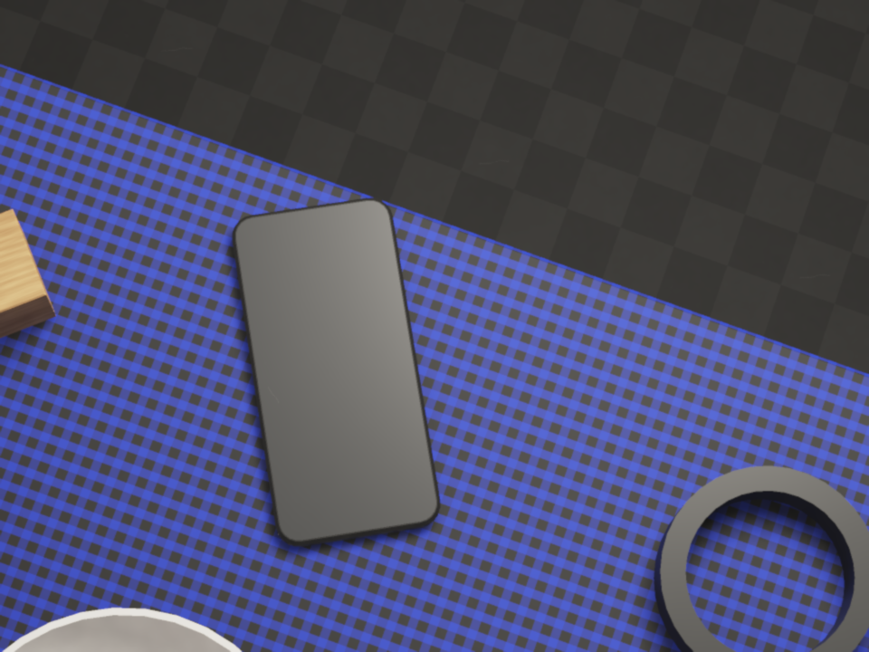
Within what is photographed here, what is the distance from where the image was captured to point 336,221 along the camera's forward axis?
116.8cm

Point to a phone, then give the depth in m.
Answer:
(335, 372), 1.152 m

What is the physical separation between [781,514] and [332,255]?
23.9cm

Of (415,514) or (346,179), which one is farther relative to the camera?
(346,179)

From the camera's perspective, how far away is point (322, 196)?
117.9 centimetres

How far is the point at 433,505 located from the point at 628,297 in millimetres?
136

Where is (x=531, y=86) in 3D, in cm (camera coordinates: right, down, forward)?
(8.4, -20.6, 215.9)

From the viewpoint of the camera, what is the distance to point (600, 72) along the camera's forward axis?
2164 millimetres

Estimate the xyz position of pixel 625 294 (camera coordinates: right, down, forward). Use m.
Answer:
(0.089, -0.015, 1.174)

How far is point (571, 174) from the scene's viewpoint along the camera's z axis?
2.143 metres

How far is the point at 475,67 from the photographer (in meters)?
2.161

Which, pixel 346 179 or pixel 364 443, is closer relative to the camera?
pixel 364 443

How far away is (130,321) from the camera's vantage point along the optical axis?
1162 millimetres

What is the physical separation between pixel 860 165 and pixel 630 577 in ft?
3.535

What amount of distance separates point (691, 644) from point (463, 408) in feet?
0.494

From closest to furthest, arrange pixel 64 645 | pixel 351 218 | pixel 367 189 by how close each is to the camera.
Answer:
pixel 64 645, pixel 351 218, pixel 367 189

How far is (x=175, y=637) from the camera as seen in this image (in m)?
1.098

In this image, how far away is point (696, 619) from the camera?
111.6 cm
